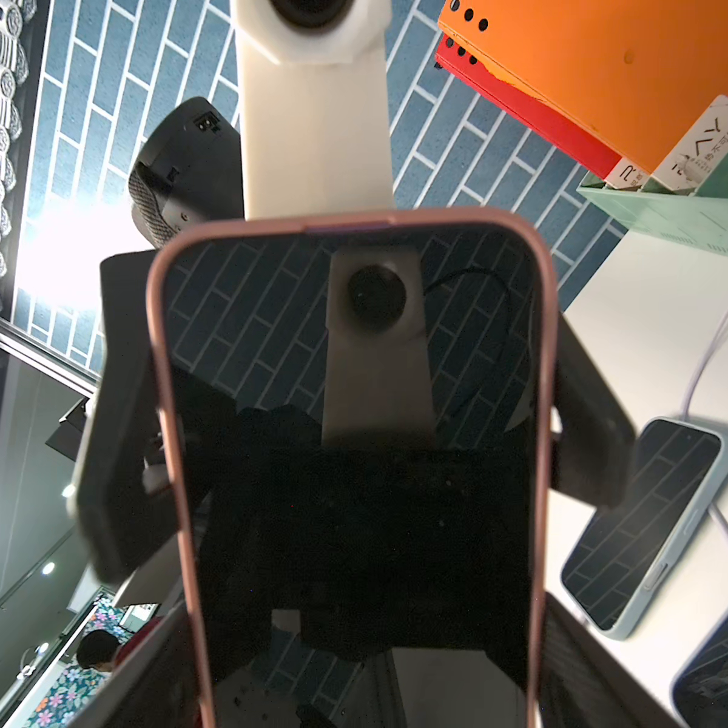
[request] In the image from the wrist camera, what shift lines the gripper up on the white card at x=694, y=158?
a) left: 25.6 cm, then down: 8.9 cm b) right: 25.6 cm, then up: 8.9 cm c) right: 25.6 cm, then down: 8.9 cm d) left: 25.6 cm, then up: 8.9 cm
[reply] b) right: 25.6 cm, then up: 8.9 cm
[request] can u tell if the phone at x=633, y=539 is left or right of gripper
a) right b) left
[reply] a) right
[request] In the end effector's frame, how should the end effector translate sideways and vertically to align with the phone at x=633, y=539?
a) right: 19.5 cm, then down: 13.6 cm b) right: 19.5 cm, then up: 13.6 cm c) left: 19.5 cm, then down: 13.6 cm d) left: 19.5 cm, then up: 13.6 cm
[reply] a) right: 19.5 cm, then down: 13.6 cm
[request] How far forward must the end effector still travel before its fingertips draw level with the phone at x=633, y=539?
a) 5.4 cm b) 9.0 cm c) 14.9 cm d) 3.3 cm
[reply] c) 14.9 cm
